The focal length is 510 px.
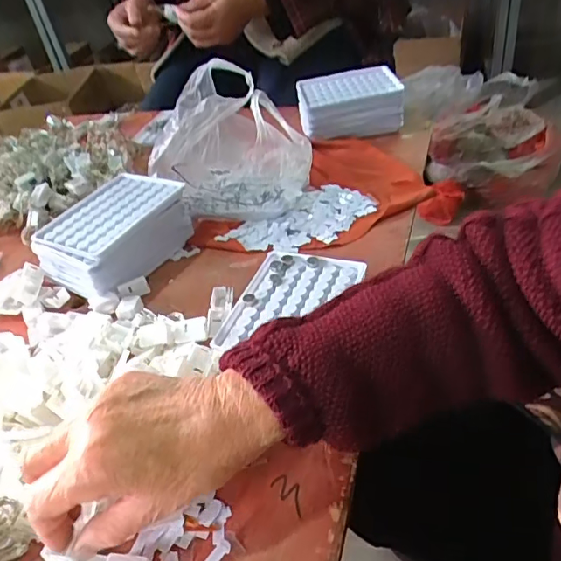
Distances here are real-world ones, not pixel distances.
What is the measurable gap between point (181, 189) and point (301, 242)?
13.4cm

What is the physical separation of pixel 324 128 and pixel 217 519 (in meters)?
0.526

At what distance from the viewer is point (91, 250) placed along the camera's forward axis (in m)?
0.453

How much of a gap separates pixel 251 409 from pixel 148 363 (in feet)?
0.461

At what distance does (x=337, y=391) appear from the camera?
0.279 m

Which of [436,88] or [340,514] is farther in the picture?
[436,88]

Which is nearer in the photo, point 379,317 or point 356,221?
point 379,317

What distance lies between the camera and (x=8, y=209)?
61.0 centimetres

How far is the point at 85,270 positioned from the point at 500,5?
5.451ft

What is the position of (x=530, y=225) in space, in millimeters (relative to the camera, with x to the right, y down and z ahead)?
(150, -33, 304)

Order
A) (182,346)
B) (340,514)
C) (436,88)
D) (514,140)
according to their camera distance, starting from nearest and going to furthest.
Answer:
(340,514), (182,346), (514,140), (436,88)

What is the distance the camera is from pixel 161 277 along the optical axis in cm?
50.9

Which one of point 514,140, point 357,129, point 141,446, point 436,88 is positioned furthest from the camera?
point 436,88

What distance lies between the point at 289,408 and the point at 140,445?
79mm

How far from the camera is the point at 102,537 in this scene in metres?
0.277

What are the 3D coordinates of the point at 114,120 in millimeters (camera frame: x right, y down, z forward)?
(-296, -285, 902)

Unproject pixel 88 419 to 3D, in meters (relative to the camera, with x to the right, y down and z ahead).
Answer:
(-0.102, 0.074, 0.269)

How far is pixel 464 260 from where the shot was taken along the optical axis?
1.017 feet

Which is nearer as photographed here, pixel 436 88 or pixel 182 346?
pixel 182 346

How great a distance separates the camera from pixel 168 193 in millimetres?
518

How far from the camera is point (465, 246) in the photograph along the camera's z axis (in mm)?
324

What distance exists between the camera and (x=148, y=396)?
0.283m

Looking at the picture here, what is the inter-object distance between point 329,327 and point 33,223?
1.456 ft
